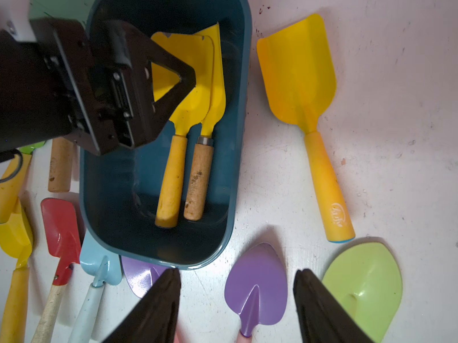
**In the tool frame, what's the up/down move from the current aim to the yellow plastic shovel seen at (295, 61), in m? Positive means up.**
0.094

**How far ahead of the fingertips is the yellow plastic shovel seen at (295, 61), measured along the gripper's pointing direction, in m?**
0.166

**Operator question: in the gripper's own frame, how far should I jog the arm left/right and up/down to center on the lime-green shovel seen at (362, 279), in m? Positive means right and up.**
(0.127, -0.100)

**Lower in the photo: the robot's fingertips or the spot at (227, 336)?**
the spot at (227, 336)

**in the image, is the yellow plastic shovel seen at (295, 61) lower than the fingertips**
no

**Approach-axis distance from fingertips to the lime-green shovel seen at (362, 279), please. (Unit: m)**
0.074

